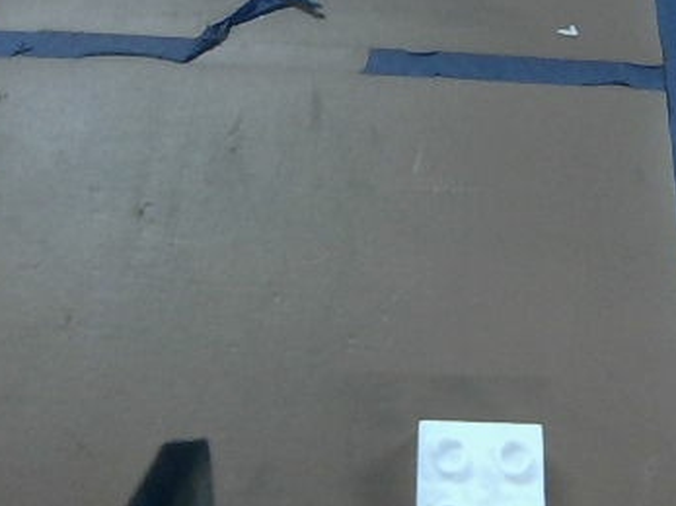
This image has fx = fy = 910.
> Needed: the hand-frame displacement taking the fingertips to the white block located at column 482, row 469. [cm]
0 centimeters to the right, 3 centimeters down and 6 centimeters forward
